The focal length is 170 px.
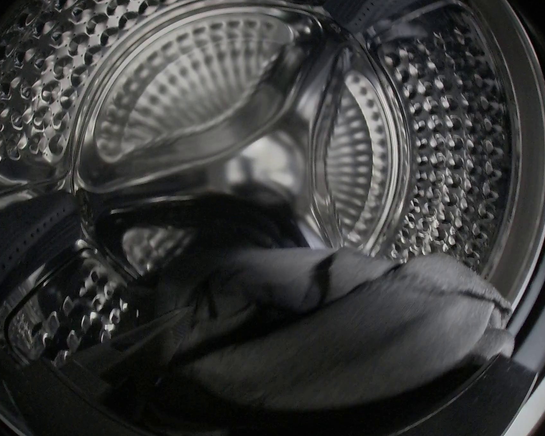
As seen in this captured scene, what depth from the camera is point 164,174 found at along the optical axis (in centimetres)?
15.3

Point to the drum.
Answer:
(454, 111)

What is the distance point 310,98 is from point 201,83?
11.4 centimetres

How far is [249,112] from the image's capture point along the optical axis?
0.15 meters

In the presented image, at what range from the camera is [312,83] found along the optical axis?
6.03 inches

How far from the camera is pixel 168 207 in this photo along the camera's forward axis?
16.5 cm

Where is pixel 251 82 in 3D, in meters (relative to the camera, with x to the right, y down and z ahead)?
(-0.021, -0.143, 0.147)

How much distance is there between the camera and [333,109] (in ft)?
0.58

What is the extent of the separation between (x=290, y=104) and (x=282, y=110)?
0.036 ft

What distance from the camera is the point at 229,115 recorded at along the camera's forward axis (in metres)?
0.15

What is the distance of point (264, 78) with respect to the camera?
0.483 ft

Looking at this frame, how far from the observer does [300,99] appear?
6.07 inches

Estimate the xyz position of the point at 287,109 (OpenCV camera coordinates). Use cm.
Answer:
(1.6, -11.1, 15.4)
